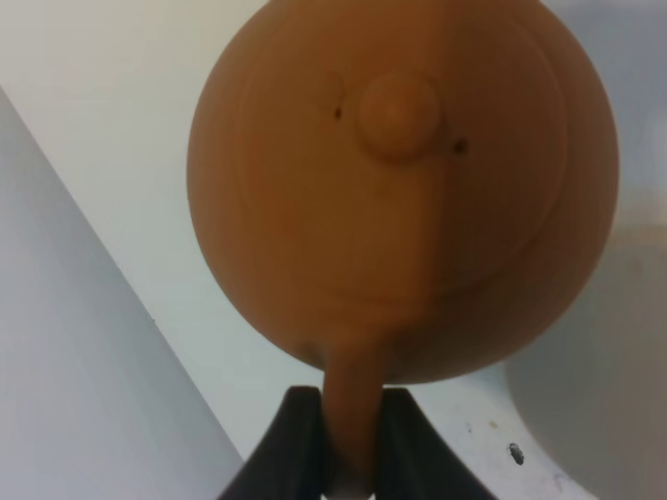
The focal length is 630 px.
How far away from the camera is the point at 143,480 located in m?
0.411

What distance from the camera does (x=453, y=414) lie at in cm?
27.5

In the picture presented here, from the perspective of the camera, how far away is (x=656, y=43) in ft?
0.542

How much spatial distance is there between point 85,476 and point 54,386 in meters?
0.060

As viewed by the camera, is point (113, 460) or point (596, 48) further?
point (113, 460)

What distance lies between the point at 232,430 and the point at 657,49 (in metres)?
0.321

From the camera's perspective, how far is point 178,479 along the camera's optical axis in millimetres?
415

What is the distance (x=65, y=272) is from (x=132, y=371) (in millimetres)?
76

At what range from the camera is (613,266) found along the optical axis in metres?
0.195

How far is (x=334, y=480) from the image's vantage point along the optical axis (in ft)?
0.332

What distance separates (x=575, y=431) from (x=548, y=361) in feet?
0.094

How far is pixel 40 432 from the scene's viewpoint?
390 millimetres

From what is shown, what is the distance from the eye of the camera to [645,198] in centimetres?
18.3

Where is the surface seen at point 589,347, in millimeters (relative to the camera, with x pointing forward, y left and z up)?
(213, -87, -34)

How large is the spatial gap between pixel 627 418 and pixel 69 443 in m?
0.325

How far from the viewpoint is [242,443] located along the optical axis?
0.399m

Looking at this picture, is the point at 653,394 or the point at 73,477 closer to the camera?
the point at 653,394

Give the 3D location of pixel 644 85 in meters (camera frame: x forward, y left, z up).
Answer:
(0.171, -0.084, 0.043)

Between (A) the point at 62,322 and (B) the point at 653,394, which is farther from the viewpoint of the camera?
(A) the point at 62,322

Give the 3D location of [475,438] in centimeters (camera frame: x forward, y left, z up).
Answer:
(27.2, -6.2, -8.2)

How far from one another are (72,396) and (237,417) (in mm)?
106
